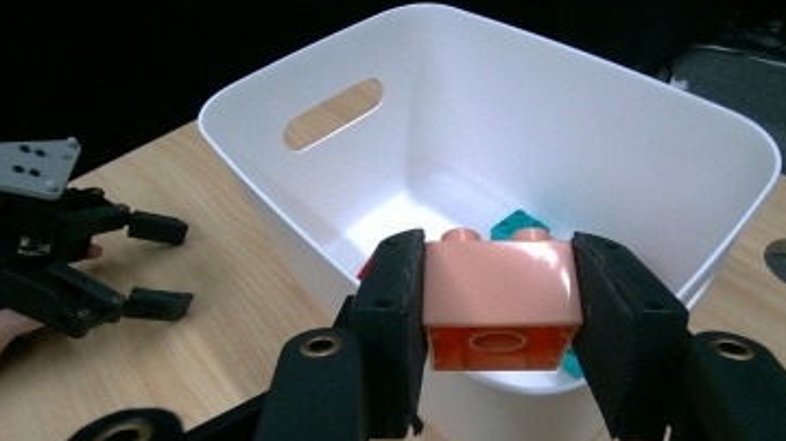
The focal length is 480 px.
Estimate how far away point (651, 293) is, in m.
0.078
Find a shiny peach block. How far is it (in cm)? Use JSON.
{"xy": [501, 293], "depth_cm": 9.8}
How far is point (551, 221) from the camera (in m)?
0.363
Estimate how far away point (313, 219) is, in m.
0.358
